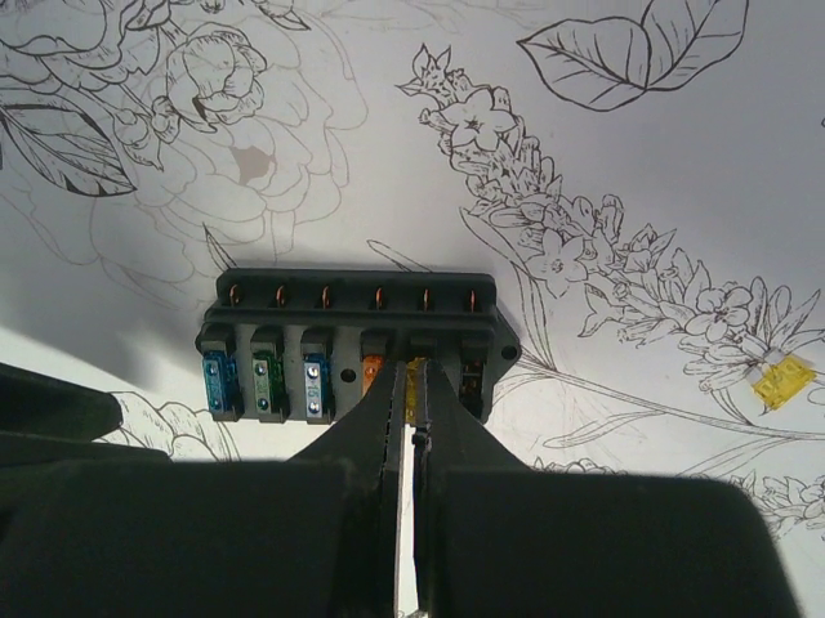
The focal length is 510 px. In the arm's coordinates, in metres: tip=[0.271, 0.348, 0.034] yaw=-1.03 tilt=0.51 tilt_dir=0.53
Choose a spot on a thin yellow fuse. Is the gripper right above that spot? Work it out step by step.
Thin yellow fuse: pixel (789, 376)
Going straight down, the gripper lands at: (398, 352)
Error right in the image: about 0.142 m
Error up in the image: about -0.019 m
Image right, in the arm's axes = (cos(yaw), sin(yaw)) = (cos(-1.03), sin(-1.03)) = (0.515, -0.857)
Image up, in the arm's axes = (-sin(yaw), cos(yaw)) = (0.857, 0.515)
Move = error right * image right + error up * image up = 0.142 * (0.515, -0.857) + (-0.019) * (0.857, 0.515) = (0.057, -0.131) m
New position = tip + move = (0.271, 0.348) + (0.057, -0.131) = (0.328, 0.217) m
Distance to move = sqrt(0.057^2 + (-0.131)^2) = 0.143 m
Lined up (within 0.02 m)? 0.143 >= 0.02, so no
